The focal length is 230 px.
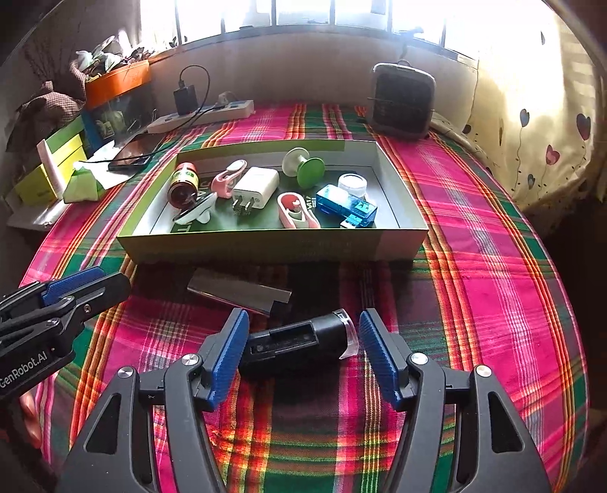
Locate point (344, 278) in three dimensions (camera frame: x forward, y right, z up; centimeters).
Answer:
(16.5, 3.0, -1.7)

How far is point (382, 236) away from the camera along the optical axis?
151 mm

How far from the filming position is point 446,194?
23.9 centimetres

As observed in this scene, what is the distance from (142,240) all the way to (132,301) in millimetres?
51

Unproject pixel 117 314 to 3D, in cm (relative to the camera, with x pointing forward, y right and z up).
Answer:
(14.1, -15.0, -4.8)

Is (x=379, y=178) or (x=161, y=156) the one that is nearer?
(x=379, y=178)

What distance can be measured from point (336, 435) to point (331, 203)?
0.571 ft

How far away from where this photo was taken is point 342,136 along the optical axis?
1.099 ft

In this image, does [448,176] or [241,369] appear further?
[448,176]

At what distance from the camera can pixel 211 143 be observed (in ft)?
1.04

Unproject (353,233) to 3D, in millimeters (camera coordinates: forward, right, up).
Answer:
(148, 33, 14)

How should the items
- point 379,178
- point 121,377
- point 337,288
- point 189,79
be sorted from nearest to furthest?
1. point 121,377
2. point 337,288
3. point 379,178
4. point 189,79

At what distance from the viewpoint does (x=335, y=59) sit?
40.7 centimetres

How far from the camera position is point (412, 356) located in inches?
2.94

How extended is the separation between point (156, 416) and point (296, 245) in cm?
14.9

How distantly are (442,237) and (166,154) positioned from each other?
413 mm

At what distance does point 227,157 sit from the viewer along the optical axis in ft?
0.81

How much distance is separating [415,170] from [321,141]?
13.3cm

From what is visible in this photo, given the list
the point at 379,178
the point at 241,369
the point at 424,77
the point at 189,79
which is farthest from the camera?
the point at 189,79

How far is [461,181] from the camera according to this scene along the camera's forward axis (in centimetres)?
26.5

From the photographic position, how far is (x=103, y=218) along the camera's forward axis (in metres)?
0.22

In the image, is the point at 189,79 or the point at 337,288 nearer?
the point at 337,288

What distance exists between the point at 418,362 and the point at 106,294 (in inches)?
6.27
